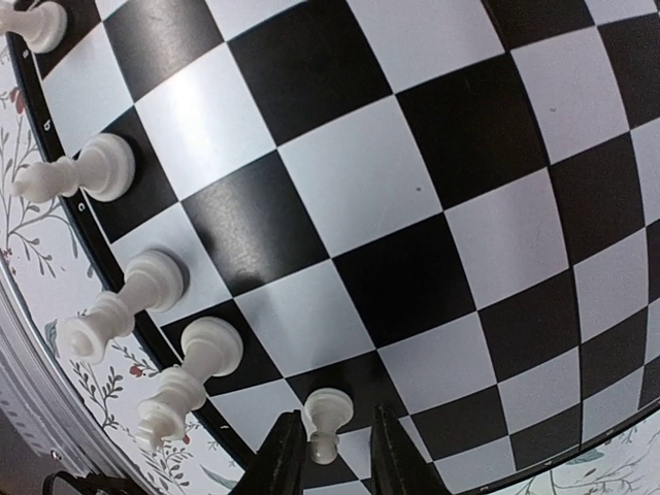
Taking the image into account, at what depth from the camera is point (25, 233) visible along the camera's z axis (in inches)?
4.69

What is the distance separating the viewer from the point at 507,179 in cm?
8.2

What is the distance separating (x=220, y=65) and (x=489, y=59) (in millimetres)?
67

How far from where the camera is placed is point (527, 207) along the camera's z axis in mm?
83

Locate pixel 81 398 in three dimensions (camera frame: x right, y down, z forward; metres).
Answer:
(-0.140, 0.086, 0.150)

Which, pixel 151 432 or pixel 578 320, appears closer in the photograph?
pixel 151 432

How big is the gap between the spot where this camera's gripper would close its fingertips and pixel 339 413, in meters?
0.008

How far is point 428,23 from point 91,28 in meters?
0.097

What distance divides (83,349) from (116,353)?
87 millimetres

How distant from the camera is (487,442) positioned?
0.112m

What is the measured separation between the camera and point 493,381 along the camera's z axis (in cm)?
10.2

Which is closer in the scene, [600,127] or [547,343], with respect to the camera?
[600,127]

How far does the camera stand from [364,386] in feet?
0.345

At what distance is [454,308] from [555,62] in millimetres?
74

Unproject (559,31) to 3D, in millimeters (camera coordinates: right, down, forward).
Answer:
(60, -56, 67)

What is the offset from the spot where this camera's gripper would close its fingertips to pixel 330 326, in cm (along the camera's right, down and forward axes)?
(-0.2, -2.9, 0.5)

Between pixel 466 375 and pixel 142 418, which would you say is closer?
pixel 142 418

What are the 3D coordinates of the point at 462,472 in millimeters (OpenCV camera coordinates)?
(55, 95, 119)

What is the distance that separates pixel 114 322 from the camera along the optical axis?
7.1cm

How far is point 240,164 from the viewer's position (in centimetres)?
8.6

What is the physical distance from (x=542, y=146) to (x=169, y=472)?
235 millimetres

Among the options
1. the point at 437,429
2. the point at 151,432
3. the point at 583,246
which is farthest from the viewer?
the point at 437,429

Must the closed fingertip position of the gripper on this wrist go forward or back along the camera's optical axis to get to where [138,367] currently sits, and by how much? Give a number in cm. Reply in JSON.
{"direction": "forward", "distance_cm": 4.2}

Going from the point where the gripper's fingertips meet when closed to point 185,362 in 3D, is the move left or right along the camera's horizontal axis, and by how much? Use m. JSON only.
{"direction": "left", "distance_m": 0.041}

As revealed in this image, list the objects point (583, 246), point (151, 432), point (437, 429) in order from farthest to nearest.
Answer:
point (437, 429), point (583, 246), point (151, 432)

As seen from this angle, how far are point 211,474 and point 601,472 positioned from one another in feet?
0.776

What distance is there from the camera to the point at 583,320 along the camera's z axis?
93 mm
